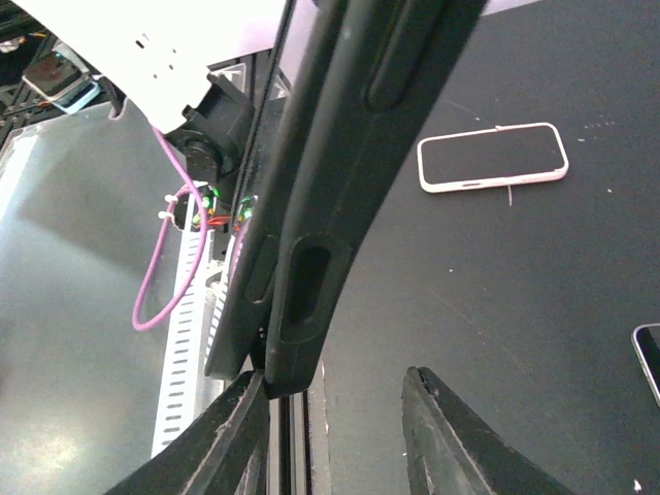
If you measured from the camera, would point [111, 339] or the case seen at [345, 165] be closer?
Answer:
The case seen at [345, 165], by the look of it.
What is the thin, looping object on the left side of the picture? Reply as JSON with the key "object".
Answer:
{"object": "cable"}
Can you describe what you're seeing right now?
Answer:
A long black slotted piece stands out in front of my dark gripper fingers, above a dark work surface with a pale-rimmed rounded rectangle, and there is metal hardware and wiring to the left.
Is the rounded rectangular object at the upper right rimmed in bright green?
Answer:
No, its rim is whitish.
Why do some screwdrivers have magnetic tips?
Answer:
A magnetic tip holds steel screws in place so they don't fall off while being positioned.
